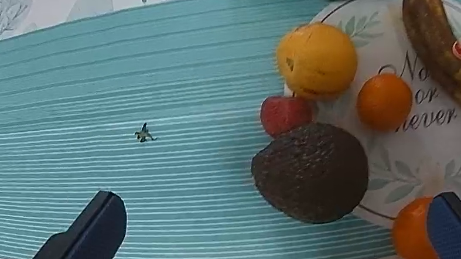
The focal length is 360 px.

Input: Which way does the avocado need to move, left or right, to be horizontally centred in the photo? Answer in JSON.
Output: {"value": "left"}
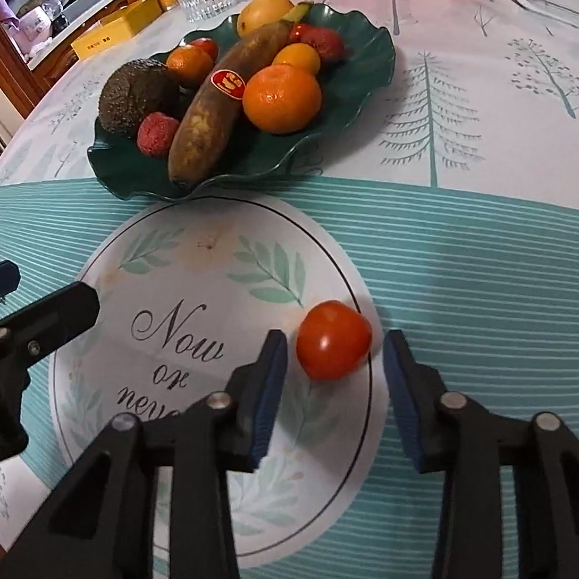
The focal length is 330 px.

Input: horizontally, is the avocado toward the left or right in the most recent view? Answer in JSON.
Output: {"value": "left"}
